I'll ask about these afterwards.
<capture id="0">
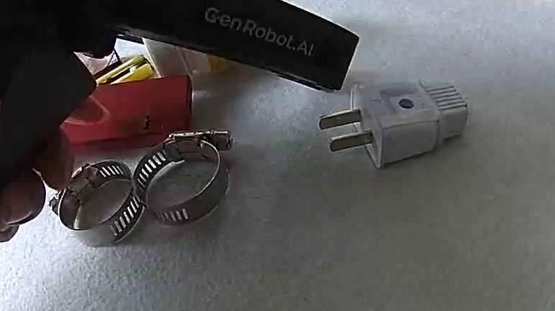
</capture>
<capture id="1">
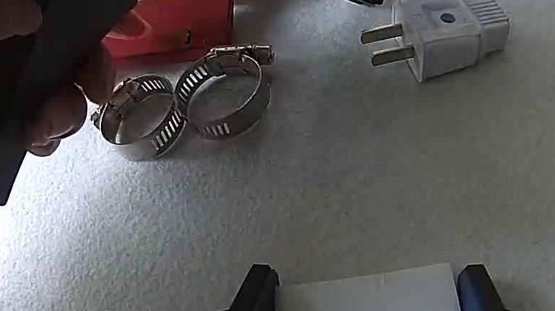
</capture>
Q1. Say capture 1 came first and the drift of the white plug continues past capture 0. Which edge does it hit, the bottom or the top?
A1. The bottom.

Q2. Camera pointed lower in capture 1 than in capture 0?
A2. Yes.

